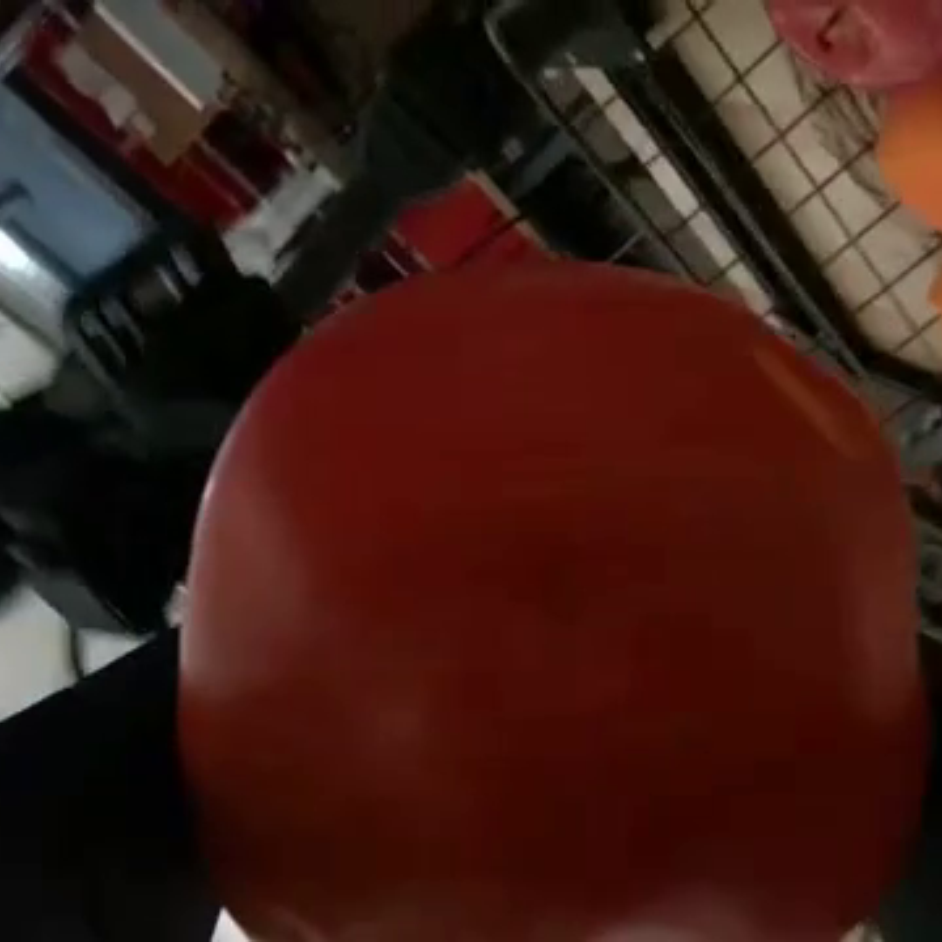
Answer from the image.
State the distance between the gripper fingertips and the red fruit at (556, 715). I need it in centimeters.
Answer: 4.6
